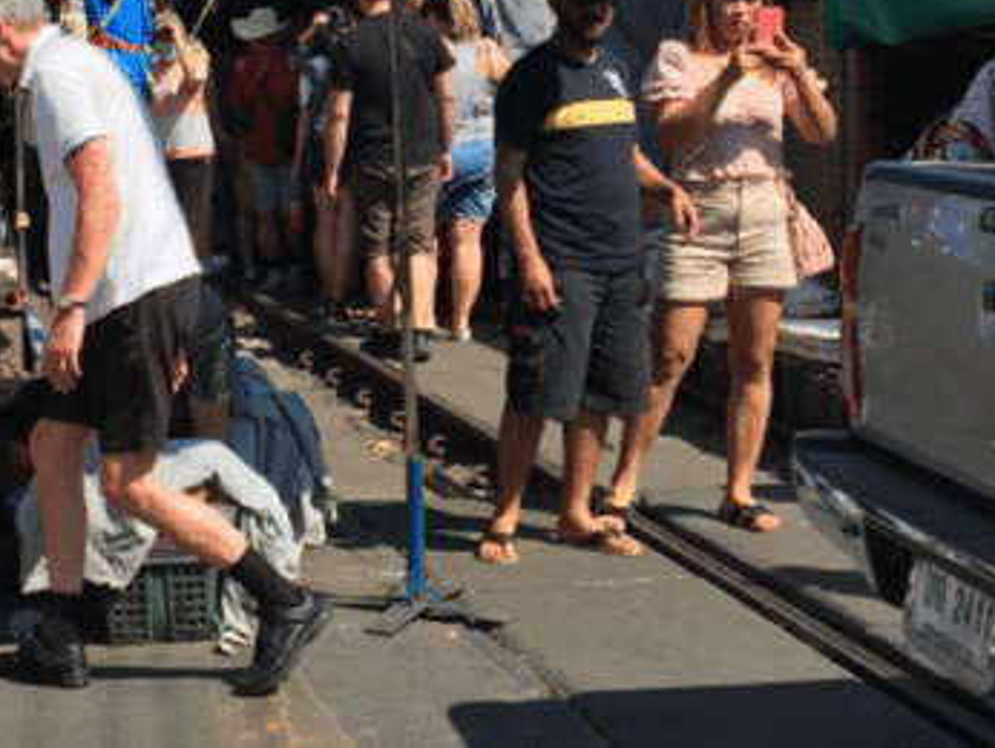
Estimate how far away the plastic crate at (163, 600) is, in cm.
537.5
